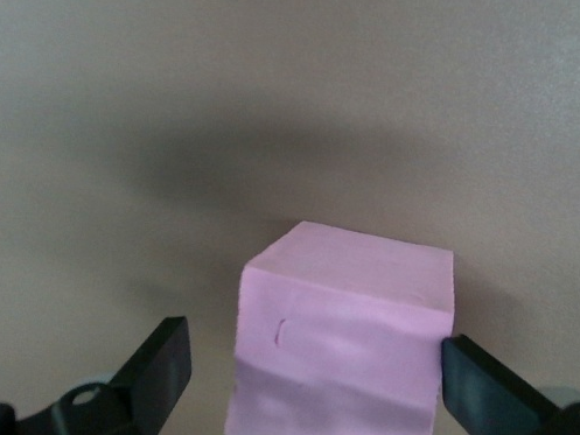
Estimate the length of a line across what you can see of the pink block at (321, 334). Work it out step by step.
Real size ≈ 5.9 cm
Edge pixels: (238, 326), (439, 347)
Apparent size = sqrt((439 - 238)^2 + (347 - 326)^2) = 202 px
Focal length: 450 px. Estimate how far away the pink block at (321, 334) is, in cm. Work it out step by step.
Depth = focal length * real size / apparent size = 450 * 5.9 / 202 = 13.1 cm
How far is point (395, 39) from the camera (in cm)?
17.6
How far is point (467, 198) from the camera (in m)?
0.177
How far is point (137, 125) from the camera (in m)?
0.201
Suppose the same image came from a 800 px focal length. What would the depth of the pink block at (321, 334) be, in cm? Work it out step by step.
Depth = focal length * real size / apparent size = 800 * 5.9 / 202 = 23.4 cm
